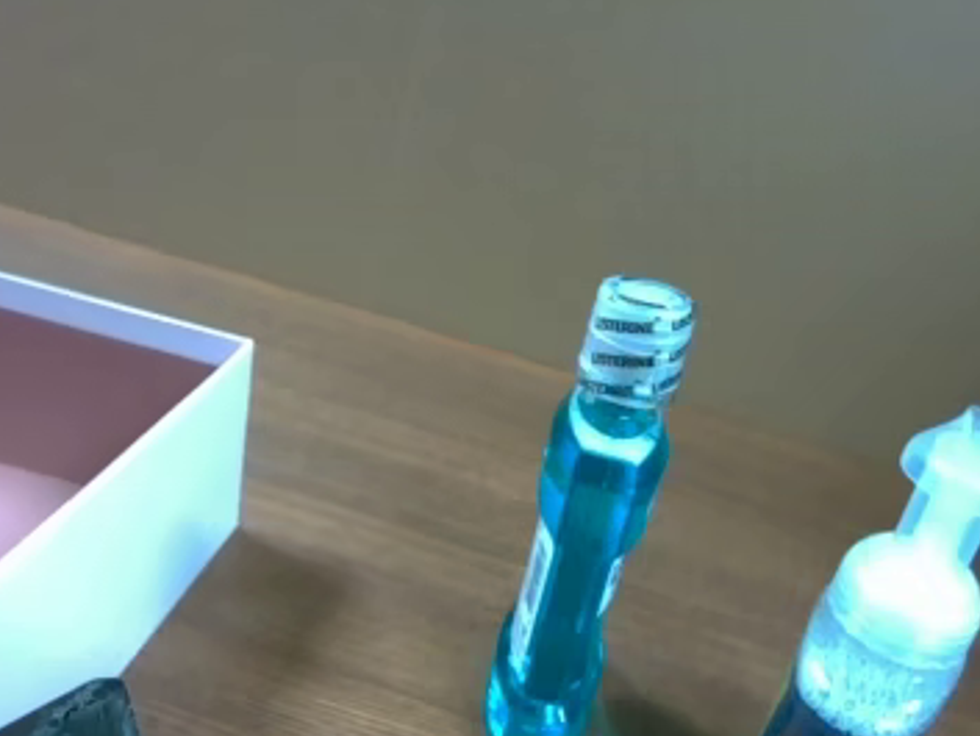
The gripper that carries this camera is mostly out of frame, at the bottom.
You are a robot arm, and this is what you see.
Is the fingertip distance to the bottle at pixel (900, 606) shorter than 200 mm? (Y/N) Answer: Y.
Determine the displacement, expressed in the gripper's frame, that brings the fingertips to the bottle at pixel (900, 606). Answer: Right: 82 mm; down: 82 mm; forward: 127 mm.
